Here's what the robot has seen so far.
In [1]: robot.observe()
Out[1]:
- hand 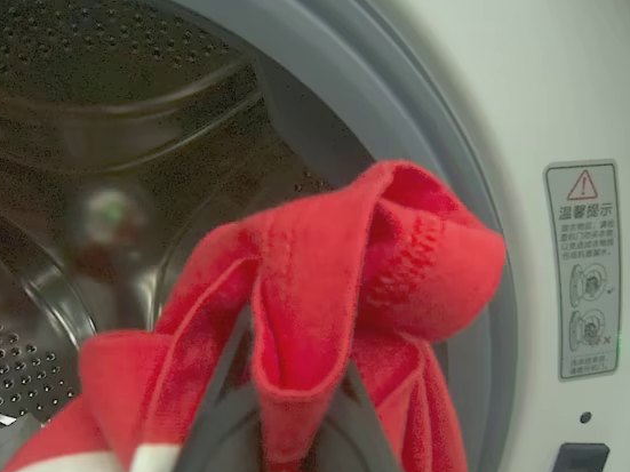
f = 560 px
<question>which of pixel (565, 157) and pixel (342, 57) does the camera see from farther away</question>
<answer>pixel (565, 157)</answer>
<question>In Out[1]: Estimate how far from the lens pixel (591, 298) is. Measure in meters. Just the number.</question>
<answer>0.195</answer>
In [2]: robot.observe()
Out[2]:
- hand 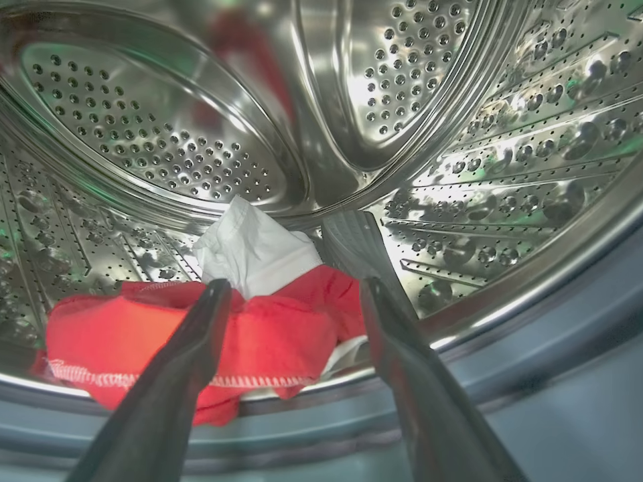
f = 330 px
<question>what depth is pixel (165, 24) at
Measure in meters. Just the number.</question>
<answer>0.271</answer>
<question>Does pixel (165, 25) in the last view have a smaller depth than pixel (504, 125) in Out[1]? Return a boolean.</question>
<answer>False</answer>
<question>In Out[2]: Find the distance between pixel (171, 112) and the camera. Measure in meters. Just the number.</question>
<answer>0.318</answer>
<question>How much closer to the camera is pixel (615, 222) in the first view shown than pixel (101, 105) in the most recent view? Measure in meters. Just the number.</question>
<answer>0.114</answer>
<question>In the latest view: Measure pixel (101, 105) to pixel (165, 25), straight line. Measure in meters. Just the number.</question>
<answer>0.101</answer>
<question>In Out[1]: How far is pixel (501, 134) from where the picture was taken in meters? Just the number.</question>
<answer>0.170</answer>
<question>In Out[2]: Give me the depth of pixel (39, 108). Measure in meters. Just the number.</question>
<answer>0.293</answer>
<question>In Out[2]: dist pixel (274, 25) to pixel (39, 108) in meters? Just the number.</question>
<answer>0.239</answer>
